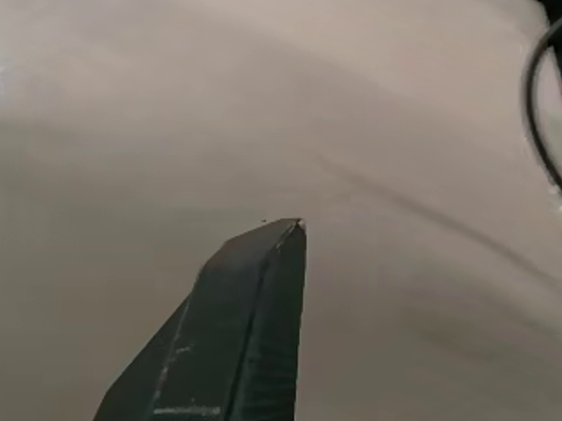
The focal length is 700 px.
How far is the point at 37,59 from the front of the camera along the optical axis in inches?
9.86

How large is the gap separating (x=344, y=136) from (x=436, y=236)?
0.197ft

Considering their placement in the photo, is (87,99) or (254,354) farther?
(87,99)

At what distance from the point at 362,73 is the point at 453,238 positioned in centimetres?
10.8

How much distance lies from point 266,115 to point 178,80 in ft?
0.120

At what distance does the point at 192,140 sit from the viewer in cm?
25.5

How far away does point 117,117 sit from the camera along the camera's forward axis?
24.6cm

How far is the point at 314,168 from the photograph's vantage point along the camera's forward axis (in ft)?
0.892

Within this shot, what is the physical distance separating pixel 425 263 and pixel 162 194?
0.097 meters

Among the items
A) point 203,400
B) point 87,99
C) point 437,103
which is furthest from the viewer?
point 437,103

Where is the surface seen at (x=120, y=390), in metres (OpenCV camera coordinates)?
(-0.015, 0.017, 0.069)

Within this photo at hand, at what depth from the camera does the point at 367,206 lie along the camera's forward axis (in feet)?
0.876

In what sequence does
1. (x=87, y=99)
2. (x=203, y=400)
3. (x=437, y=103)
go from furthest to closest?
(x=437, y=103)
(x=87, y=99)
(x=203, y=400)

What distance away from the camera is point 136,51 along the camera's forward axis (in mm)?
279

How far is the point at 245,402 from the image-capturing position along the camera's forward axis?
0.214 ft

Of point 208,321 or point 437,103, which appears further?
point 437,103

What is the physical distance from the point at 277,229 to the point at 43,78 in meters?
0.179

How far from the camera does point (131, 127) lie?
0.806 feet

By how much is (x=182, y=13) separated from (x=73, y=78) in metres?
0.080

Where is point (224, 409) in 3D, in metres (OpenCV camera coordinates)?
(-0.005, 0.017, 0.062)

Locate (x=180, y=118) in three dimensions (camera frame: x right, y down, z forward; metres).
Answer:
(-0.036, -0.033, 0.260)

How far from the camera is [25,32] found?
258 mm

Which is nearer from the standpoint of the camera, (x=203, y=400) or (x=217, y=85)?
(x=203, y=400)
